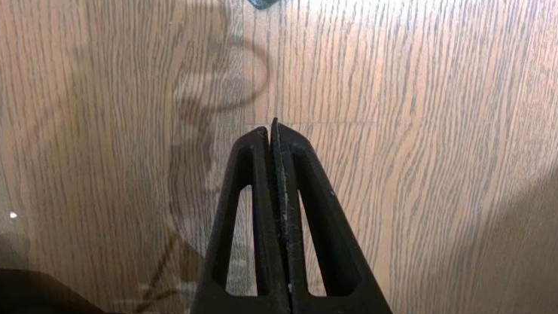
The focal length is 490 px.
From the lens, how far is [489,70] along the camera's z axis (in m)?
0.451

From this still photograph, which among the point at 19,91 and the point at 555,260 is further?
the point at 555,260

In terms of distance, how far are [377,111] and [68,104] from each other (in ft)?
0.959

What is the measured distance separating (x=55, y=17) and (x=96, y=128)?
10.7 cm

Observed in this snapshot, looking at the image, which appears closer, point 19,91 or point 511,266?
point 19,91

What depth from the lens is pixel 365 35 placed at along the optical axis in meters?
0.436

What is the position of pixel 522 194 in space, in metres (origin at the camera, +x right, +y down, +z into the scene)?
(0.238, 0.036, 0.502)

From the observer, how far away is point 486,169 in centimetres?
49.0

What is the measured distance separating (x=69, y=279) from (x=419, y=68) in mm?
428

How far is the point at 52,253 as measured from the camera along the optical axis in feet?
1.677

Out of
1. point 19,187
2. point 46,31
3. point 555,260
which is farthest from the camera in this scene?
point 555,260

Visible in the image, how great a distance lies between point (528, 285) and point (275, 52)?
1.219 ft

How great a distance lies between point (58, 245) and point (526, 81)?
491 mm

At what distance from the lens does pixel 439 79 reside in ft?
1.483

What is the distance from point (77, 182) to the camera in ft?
1.572

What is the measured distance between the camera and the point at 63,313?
542 mm

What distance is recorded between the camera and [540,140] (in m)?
0.479

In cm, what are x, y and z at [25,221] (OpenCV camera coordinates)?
(-27.0, 6.7, 49.3)

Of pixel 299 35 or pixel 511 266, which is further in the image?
pixel 511 266

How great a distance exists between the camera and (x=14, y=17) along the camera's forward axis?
412 millimetres

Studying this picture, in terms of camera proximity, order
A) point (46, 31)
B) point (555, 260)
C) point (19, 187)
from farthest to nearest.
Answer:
point (555, 260) → point (19, 187) → point (46, 31)

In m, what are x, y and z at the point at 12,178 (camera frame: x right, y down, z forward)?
(-0.274, 0.021, 0.473)

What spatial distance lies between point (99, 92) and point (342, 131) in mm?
233
